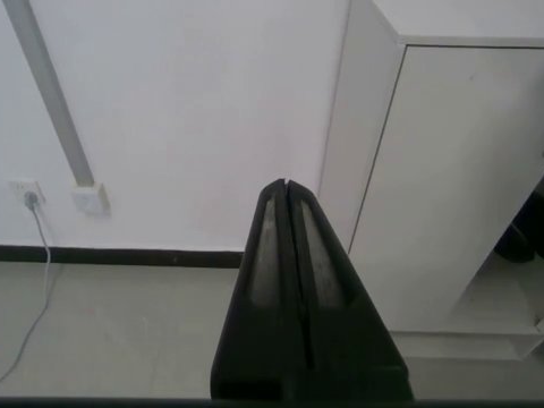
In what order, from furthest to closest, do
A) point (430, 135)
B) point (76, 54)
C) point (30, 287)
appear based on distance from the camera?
point (30, 287) → point (76, 54) → point (430, 135)

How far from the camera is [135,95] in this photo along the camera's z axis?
68.2cm

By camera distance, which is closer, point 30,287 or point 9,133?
point 9,133

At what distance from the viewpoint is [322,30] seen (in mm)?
613

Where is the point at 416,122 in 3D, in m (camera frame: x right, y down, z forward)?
(0.160, -0.090, 0.421)

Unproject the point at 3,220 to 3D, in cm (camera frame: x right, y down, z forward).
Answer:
(-67.4, 4.1, 89.9)

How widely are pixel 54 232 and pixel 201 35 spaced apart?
0.645m

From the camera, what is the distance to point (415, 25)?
37.5cm

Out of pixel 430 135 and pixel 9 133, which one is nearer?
pixel 430 135

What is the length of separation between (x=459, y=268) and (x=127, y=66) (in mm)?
665

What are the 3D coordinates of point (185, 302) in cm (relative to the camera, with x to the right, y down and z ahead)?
(-22.1, 25.0, 93.5)

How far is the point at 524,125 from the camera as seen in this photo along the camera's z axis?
43.5 centimetres

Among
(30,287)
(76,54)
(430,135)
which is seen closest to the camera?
(430,135)

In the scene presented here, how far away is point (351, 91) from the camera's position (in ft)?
1.804

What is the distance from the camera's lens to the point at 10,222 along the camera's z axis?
90.5 cm

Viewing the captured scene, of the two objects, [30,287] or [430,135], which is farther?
[30,287]

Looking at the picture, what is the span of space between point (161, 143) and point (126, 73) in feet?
0.495

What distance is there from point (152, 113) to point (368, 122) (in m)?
0.432

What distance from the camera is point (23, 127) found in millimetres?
726

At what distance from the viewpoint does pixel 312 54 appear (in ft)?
2.098

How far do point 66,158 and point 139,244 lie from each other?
0.967ft

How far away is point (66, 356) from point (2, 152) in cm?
47.8

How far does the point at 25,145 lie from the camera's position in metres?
0.754
